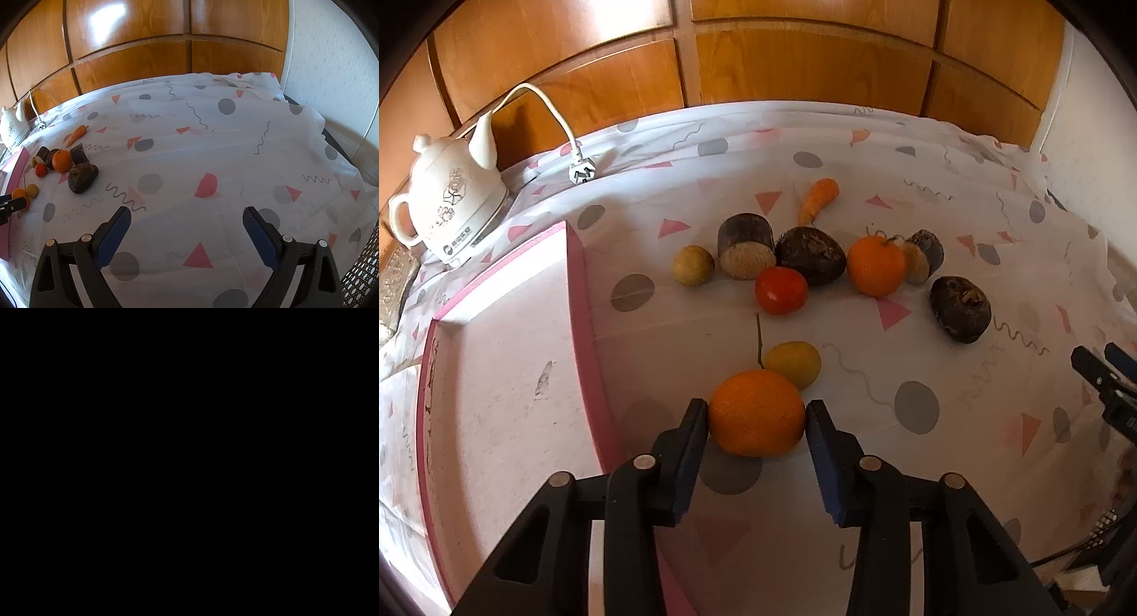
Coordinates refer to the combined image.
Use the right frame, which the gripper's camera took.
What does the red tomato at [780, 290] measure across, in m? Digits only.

0.03

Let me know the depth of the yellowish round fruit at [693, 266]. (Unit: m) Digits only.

0.16

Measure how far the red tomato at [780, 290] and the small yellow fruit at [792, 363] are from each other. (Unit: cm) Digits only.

4

